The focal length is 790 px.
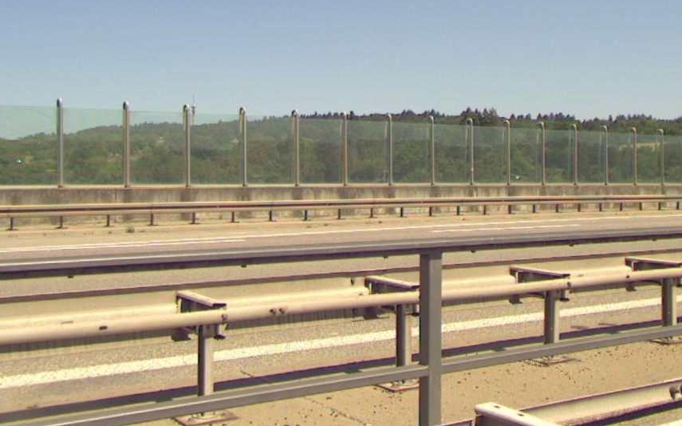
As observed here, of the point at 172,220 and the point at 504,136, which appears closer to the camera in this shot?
the point at 172,220

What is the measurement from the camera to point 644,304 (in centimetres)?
856

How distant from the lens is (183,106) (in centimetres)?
2465

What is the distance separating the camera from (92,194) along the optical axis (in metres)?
22.8

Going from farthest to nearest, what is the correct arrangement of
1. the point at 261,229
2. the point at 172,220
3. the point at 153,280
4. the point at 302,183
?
the point at 302,183 → the point at 172,220 → the point at 261,229 → the point at 153,280

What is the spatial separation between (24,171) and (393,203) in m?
13.1

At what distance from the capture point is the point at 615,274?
6043mm

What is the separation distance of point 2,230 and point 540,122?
22.2m

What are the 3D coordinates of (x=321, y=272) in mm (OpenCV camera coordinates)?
(-299, 806, 11291)

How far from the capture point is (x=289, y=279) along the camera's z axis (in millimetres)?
10614

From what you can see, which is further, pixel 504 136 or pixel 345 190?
pixel 504 136

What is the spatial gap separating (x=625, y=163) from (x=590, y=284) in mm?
32652

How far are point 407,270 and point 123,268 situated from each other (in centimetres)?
429

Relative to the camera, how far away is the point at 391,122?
29.3 meters

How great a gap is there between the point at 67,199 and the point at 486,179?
55.8 ft

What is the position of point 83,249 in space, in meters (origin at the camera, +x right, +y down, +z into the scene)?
(-4.94, 0.67, 14.86)

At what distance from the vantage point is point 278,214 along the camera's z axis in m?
25.3

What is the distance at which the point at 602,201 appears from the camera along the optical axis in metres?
35.5

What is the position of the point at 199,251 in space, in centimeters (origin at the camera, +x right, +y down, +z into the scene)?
(-265, 68, 1452)

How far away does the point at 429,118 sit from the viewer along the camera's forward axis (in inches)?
1182

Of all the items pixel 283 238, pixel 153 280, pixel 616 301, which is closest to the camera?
pixel 616 301

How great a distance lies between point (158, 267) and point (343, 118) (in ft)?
54.6

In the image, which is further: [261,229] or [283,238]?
[261,229]
